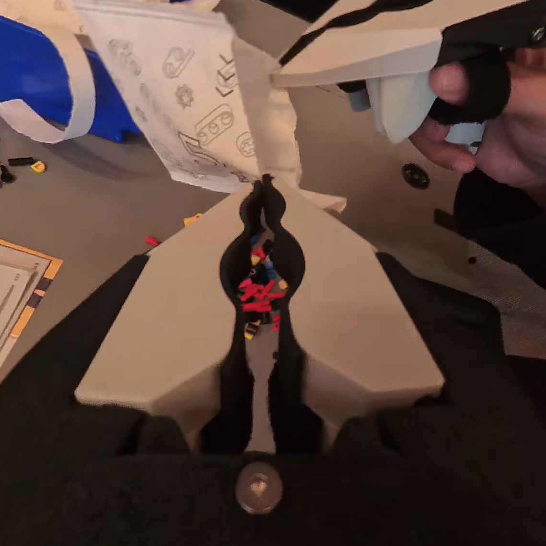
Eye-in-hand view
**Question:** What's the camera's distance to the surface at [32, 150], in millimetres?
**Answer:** 298

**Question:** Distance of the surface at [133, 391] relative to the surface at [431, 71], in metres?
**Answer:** 0.170

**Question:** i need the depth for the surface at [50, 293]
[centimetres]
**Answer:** 27.0

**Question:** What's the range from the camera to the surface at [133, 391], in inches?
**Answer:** 2.7

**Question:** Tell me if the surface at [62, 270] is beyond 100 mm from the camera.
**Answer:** yes

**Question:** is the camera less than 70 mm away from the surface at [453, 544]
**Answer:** yes

